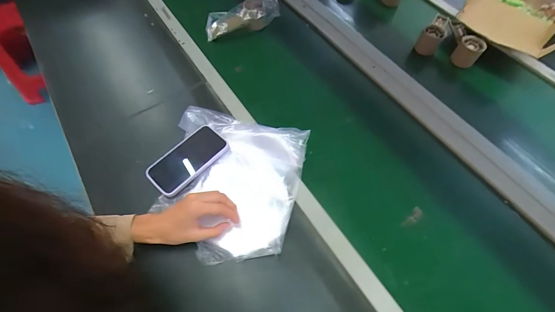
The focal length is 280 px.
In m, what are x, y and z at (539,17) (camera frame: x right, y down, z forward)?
(0.701, -0.372, 0.746)

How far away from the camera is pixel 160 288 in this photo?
43.5cm

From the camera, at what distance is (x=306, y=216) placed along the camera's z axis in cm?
48.1

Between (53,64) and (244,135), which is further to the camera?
(53,64)

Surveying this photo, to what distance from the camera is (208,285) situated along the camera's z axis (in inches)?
17.65

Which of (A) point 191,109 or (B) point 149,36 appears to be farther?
(B) point 149,36

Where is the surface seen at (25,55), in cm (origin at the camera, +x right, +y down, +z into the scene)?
(-98.5, -39.6, 109.1)

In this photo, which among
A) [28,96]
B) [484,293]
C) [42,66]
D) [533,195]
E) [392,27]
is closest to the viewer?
[484,293]

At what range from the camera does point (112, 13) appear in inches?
29.99

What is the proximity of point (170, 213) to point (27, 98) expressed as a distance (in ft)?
4.39

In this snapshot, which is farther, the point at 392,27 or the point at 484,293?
the point at 392,27

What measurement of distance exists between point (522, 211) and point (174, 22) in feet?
2.81

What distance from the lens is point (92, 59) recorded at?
2.426 ft

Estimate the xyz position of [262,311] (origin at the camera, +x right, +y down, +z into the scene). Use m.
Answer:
(-0.023, 0.249, 0.446)

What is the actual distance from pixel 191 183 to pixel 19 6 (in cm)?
64.4

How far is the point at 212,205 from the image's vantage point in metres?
0.43

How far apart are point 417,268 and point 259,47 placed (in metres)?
0.59

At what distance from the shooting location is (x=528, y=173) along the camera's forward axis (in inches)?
20.84

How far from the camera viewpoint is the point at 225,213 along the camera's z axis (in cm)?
44.6

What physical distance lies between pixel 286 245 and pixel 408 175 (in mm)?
308

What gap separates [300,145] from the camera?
511mm

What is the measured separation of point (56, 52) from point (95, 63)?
0.08 meters

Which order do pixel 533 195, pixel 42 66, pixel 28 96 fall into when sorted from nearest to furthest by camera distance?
pixel 533 195 < pixel 42 66 < pixel 28 96
